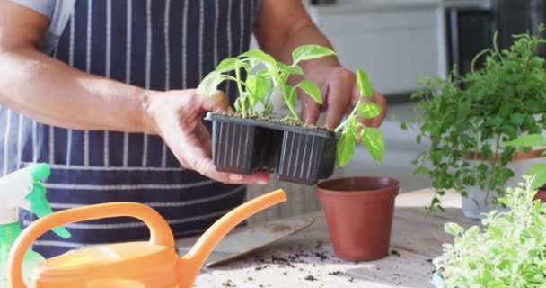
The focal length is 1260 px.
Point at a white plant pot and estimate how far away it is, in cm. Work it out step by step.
Position in the image: (479, 195)
Opposite edges: (464, 214), (542, 157)
Apparent size = √((542 - 464)² + (214 - 157)²) = 97 px
Real size ≈ 12.6 cm
Distance from the camera = focal length · real size / apparent size = 1260 · 12.6 / 97 = 163.7 cm
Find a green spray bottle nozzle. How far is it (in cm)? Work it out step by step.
Position in the image: (43, 207)
Opposite edges: (32, 189), (65, 238)
Apparent size = √((65 - 32)² + (238 - 189)²) = 59 px
Real size ≈ 5.9 cm
Distance from the camera = focal length · real size / apparent size = 1260 · 5.9 / 59 = 126.0 cm
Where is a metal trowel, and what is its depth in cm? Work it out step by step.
Position in the image: (248, 239)
Opposite edges: (180, 254), (312, 220)
Apparent size = √((312 - 180)² + (254 - 220)²) = 136 px
Real size ≈ 17.2 cm
Distance from the camera = focal length · real size / apparent size = 1260 · 17.2 / 136 = 159.4 cm
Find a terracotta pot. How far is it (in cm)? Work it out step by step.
Position in the image: (359, 215)
Opposite edges: (355, 177), (364, 259)
Apparent size = √((364 - 355)² + (259 - 177)²) = 82 px
Real size ≈ 9.7 cm
Distance from the camera = focal length · real size / apparent size = 1260 · 9.7 / 82 = 149.0 cm
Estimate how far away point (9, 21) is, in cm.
160.7
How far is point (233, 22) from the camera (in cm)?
179.4
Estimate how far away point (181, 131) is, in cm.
147.7
